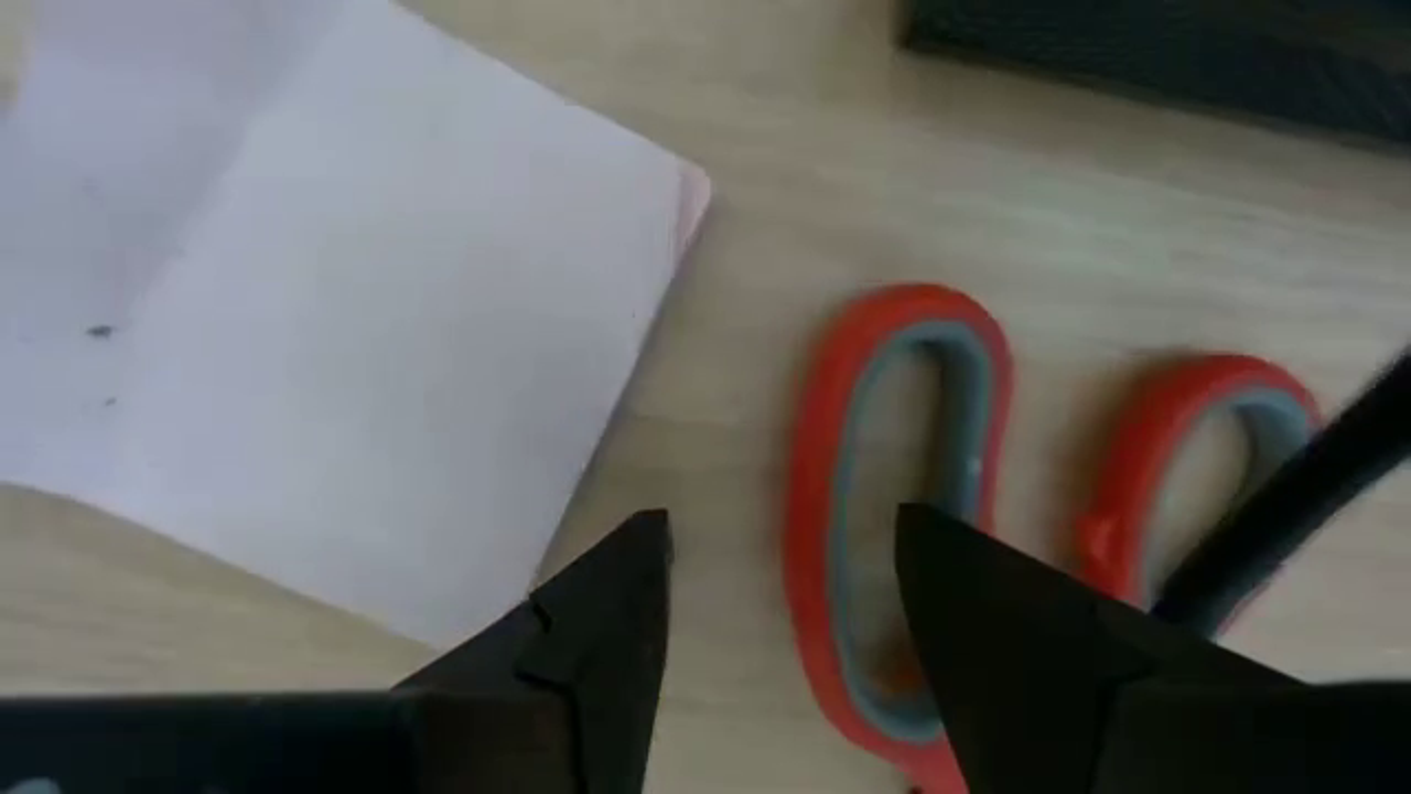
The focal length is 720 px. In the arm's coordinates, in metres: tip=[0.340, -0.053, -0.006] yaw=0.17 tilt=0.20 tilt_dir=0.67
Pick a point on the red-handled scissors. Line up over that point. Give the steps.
Red-handled scissors: at (913, 316)
Spot straight below the gripper: (777, 529)
Gap right in the picture ≈ 0.018 m
Gap up in the picture ≈ 0.032 m
Picture right, in the arm's axes = (cos(yaw), sin(yaw)) = (cos(0.17), sin(0.17)) = (0.986, 0.169)
Picture up, in the arm's axes = (-sin(yaw), cos(yaw)) = (-0.169, 0.986)
Move = gap right · picture right + gap up · picture up = 0.018 · (0.986, 0.169) + 0.032 · (-0.169, 0.986) = (0.012, 0.035) m
Target = tip + move = (0.340, -0.053) + (0.012, 0.035) = (0.352, -0.018) m
Distance to move = √(0.012² + 0.035²) = 0.037 m
Lined up already (within 0.02 m)? 0.037 ≥ 0.02, so no
